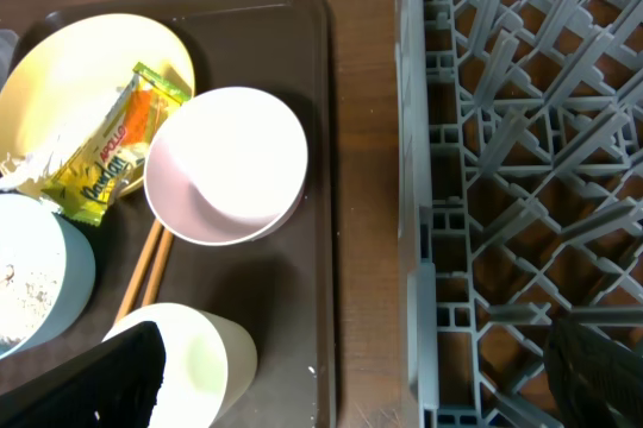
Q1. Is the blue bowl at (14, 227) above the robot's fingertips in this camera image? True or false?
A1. True

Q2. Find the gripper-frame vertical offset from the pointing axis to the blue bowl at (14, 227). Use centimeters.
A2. 6.3cm down

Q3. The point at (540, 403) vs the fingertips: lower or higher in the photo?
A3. Lower

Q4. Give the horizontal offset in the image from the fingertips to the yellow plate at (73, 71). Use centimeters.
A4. 25.7cm left

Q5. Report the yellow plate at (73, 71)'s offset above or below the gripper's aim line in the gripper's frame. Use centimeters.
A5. 4.2cm up

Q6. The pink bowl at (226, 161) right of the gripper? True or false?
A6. False

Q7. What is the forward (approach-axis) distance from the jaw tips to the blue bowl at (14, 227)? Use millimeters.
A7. About 191mm

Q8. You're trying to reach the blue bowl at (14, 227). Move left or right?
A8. Left

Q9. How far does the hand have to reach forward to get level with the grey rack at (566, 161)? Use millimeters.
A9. About 180mm

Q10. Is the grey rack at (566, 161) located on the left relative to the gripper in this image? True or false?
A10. False

